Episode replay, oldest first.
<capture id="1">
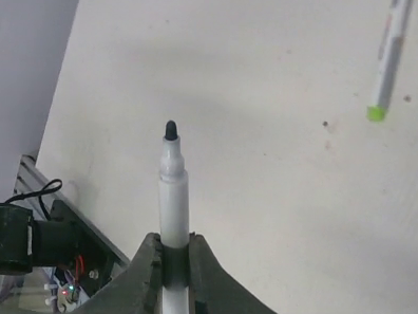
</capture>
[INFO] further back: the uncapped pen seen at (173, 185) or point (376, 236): Point (376, 236).
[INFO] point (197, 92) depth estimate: 17 inches.
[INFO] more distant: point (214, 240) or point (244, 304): Point (214, 240).
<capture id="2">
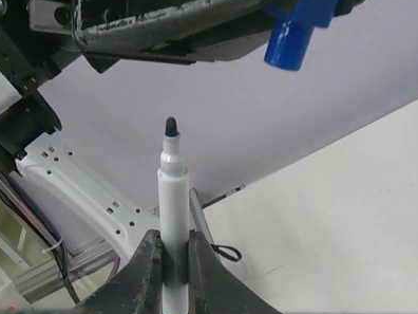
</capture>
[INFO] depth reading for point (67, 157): 19 inches.
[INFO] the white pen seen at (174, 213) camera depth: 5 inches.
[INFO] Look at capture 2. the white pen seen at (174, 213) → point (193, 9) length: 2 inches.
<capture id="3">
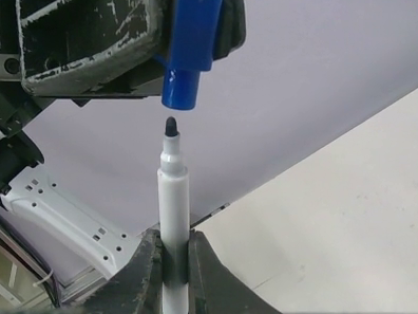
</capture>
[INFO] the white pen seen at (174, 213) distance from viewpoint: 5 inches.
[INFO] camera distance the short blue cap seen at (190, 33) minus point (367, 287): -15 inches.
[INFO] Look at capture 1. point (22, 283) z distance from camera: 28 inches.
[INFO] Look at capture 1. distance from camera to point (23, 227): 19 inches.
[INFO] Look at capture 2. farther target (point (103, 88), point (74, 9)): Point (103, 88).
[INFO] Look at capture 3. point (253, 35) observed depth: 29 inches.
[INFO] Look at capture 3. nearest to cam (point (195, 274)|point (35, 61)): Point (195, 274).
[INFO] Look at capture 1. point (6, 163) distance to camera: 31 inches.
